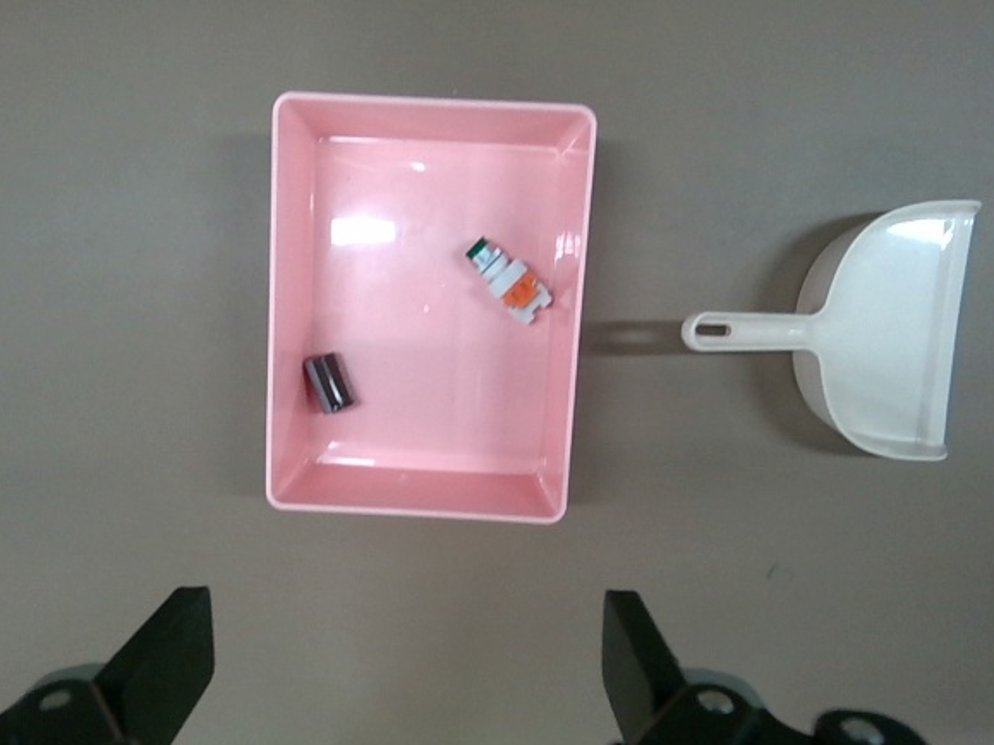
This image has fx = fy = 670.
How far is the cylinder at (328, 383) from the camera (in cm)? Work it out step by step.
Real size: about 5.3 cm
Edge pixels: (315, 356), (342, 409)
Size in pixels = sqrt((342 - 315)^2 + (409 - 356)^2) = 59 px
Depth = focal length * real size / size in pixels = 670 * 5.3 / 59 = 60.2 cm
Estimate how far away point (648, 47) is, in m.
0.586
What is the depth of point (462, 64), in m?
0.587
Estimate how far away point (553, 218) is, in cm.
59.1
